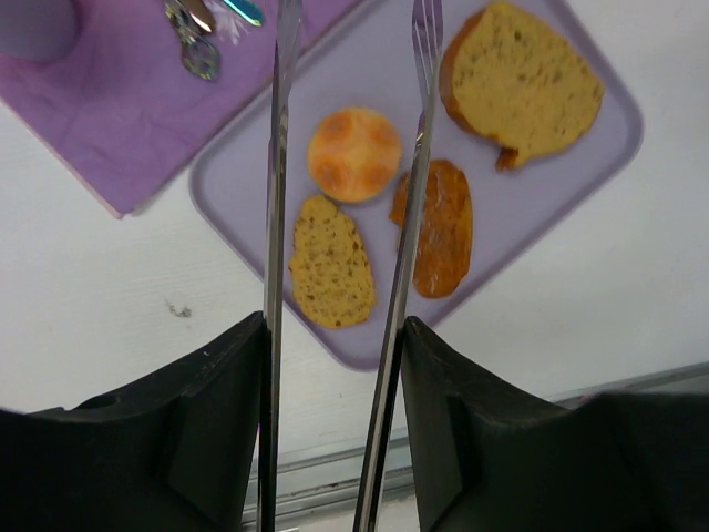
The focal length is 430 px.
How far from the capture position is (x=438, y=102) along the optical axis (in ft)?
1.075

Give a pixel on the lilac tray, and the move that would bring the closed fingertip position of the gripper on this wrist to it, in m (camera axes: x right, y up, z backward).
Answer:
[238, 177], offset (-0.079, 0.089, -0.179)

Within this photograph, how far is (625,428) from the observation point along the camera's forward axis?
0.032 m

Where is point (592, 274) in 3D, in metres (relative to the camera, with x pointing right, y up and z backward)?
(0.203, -0.001, -0.360)

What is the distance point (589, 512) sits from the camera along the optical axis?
35mm

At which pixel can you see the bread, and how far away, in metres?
(355,153), 0.296 metres

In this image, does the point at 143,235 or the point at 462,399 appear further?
the point at 143,235

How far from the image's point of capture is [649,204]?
353mm

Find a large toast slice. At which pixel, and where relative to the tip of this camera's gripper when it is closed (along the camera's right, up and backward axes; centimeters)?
(521, 83), offset (12.8, 15.3, -15.9)

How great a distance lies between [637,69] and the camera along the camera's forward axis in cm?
33.5

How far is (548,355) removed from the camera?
14.57 inches

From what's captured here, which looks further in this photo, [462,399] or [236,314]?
[236,314]

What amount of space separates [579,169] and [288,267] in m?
0.245

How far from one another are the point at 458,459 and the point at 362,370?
0.975 feet

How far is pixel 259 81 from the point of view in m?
0.314

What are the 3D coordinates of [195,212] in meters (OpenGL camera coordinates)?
(-0.119, 0.047, -0.334)

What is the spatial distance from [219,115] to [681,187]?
0.374 meters

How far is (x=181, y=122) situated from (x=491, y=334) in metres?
0.296

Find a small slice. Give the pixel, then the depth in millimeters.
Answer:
(330, 265), 322 millimeters

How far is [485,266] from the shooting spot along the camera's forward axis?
35.2 centimetres
